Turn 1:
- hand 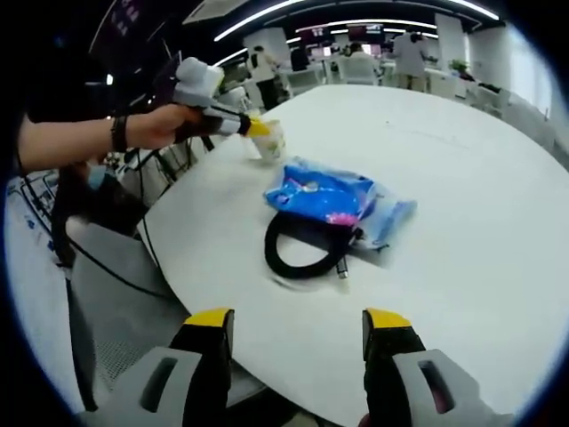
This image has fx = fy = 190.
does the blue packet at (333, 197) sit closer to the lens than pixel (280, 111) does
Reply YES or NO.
YES

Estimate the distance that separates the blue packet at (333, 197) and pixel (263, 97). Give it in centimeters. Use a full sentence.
The blue packet at (333, 197) and pixel (263, 97) sit about 341.4 centimetres from each other.

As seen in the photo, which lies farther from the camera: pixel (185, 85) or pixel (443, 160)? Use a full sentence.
Given pixel (185, 85) and pixel (443, 160), the farther one from the lens is pixel (443, 160).

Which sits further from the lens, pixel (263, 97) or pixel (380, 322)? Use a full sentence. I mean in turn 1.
Of pixel (380, 322) and pixel (263, 97), the one with the larger depth is pixel (263, 97).

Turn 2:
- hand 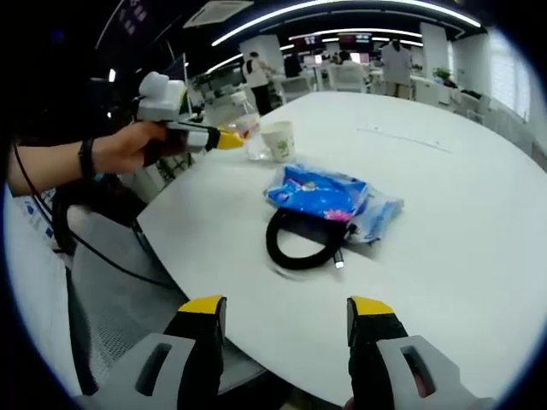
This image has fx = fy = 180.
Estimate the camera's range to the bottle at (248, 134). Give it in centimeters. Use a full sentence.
The distance from the camera to the bottle at (248, 134) is 39.4 centimetres.

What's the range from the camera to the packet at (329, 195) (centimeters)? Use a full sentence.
Along the camera's viewing axis, the packet at (329, 195) is 24.7 centimetres out.

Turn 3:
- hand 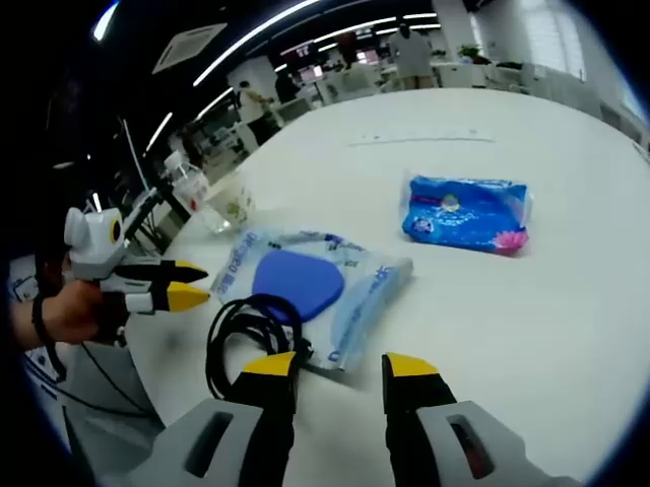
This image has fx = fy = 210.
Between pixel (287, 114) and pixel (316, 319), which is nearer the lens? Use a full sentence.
When pixel (316, 319) and pixel (287, 114) are compared by distance to the camera, the closer is pixel (316, 319).

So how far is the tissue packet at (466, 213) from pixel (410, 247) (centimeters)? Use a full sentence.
Measured in 3D, the distance from the tissue packet at (466, 213) to pixel (410, 247) is 7.1 centimetres.

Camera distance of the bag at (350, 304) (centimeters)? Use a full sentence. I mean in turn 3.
The distance between the lens and the bag at (350, 304) is 17.0 centimetres.

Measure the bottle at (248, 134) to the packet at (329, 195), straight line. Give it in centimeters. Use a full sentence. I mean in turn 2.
The segment joining the bottle at (248, 134) and the packet at (329, 195) has a length of 26.2 centimetres.

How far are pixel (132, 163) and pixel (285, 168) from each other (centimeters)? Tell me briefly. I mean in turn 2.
Straight-line distance, pixel (132, 163) to pixel (285, 168): 24.2 centimetres.

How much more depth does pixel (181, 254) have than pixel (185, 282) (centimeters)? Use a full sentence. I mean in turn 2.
Relative to the camera, pixel (181, 254) is deeper than pixel (185, 282) by 4.2 centimetres.

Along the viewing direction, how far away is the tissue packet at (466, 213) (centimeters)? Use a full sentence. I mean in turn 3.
Looking through the camera, the tissue packet at (466, 213) is about 18.7 centimetres away.

